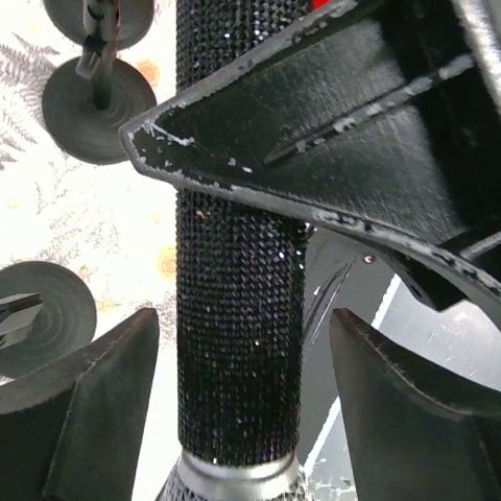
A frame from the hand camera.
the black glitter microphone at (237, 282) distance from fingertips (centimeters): 3
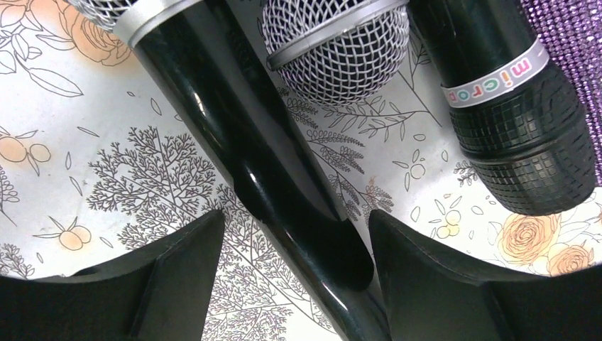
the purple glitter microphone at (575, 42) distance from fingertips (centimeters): 13
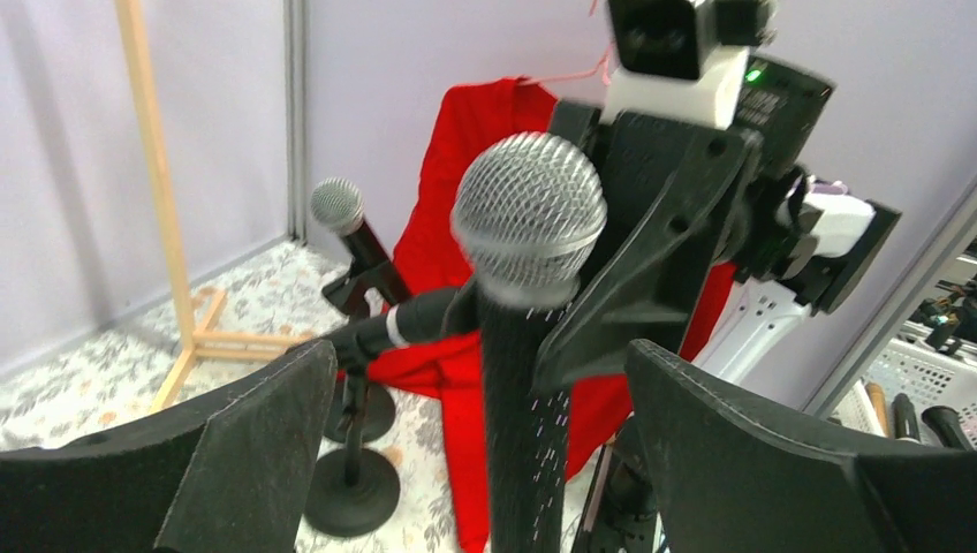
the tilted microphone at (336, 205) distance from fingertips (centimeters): 36
